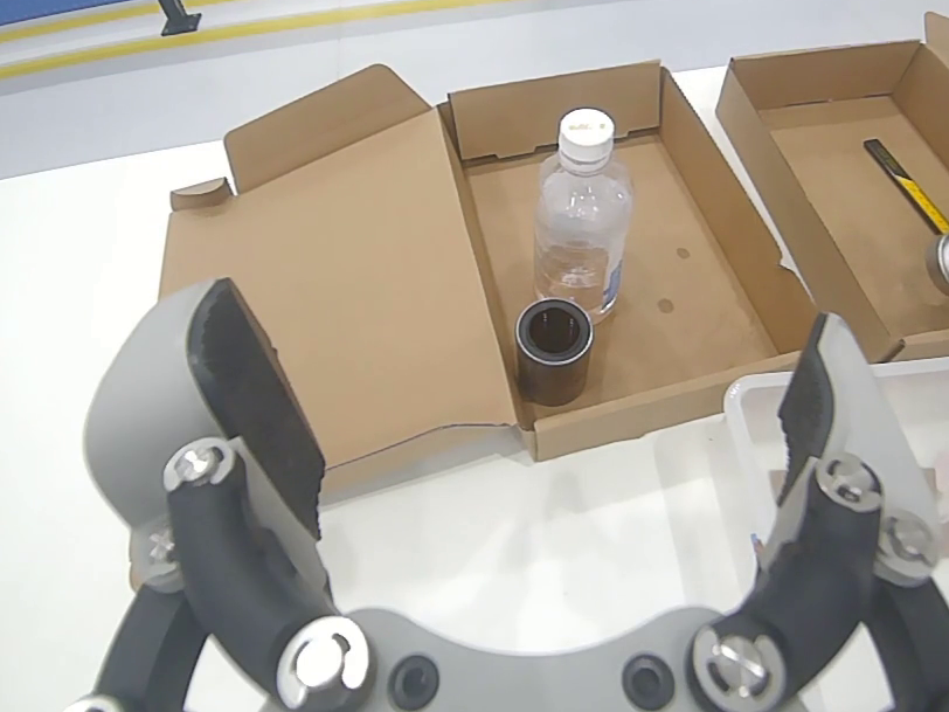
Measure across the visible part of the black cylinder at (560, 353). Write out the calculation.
Real span ≈ 4.7 cm
Opposite edges: (517, 353), (591, 353)
Span in pixels = 591 - 517 = 74 px
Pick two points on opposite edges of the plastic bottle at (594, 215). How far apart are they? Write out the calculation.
Real span ≈ 5.9 cm
Opposite edges: (535, 209), (629, 219)
Span in pixels = sqrt((629 - 535)^2 + (219 - 209)^2) = 95 px
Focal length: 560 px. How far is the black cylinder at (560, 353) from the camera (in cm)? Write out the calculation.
Depth = focal length * real span / span in pixels = 560 * 4.7 / 74 = 35.6 cm
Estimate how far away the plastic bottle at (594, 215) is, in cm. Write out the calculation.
Depth = focal length * real span / span in pixels = 560 * 5.9 / 95 = 34.8 cm
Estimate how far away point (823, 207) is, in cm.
51.3
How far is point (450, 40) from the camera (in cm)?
209.6
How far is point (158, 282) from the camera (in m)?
0.480
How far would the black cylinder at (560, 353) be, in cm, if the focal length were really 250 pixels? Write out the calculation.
Depth = focal length * real span / span in pixels = 250 * 4.7 / 74 = 15.9 cm
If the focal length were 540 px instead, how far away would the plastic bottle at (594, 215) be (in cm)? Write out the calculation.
Depth = focal length * real span / span in pixels = 540 * 5.9 / 95 = 33.5 cm
